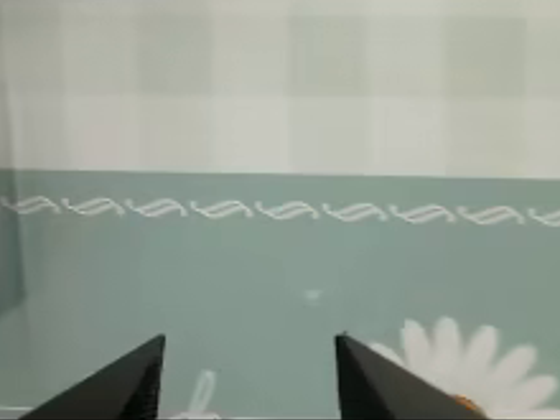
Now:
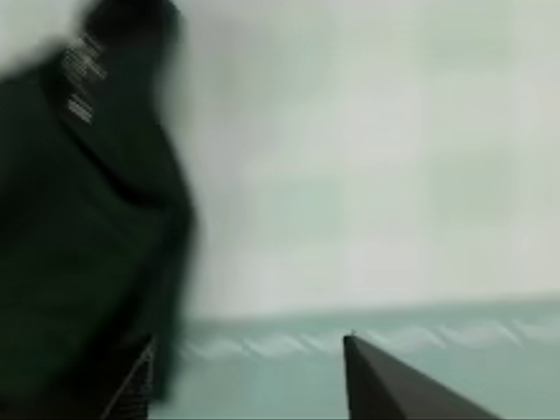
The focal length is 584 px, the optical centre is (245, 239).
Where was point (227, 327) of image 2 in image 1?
[227, 175]
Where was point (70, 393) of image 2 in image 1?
on the gripper
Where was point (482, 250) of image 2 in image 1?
[497, 124]
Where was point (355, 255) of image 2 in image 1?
[376, 114]
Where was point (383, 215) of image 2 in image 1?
[411, 76]
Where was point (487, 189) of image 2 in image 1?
[513, 65]
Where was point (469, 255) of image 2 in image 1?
[485, 128]
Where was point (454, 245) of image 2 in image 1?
[473, 116]
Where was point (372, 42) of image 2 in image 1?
out of view
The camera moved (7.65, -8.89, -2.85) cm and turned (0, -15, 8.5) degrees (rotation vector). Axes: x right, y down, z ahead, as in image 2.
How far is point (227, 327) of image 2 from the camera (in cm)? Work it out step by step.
Match in image 1: (227, 175)
Lens distortion: small
Without the rotation = (227, 175) rotated by (0, 15, -8.5) degrees = (372, 165)
Disparity in y = 165 − 327 = -162 px
Pixels from centre = 165 − 239 = -74 px
Depth = (focal length × move down − pixels from centre × move ahead) ÷ disparity = (584 × (-8.89) − (-74) × (-2.85)) ÷ (-162) = (-5191.76 − 210.9) ÷ (-162) = -5402.66 ÷ (-162) = 33.3 cm
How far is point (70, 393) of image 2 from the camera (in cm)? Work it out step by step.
Match in image 1: it moves with the camera, so can't triangulate
Depth by eye ≈ 14.6 cm
